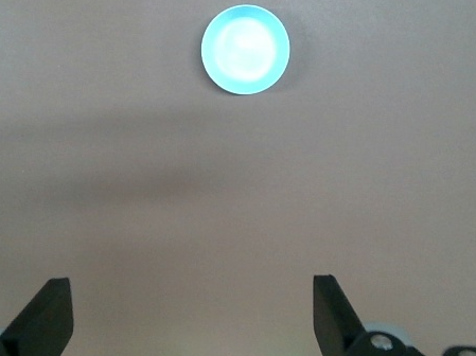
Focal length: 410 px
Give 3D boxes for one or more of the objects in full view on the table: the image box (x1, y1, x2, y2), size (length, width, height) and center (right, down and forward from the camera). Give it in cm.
- light blue bowl: [201, 4, 289, 94]; [12.1, 12.1, 1.8]; [1.1, -18.3, 57.3] cm

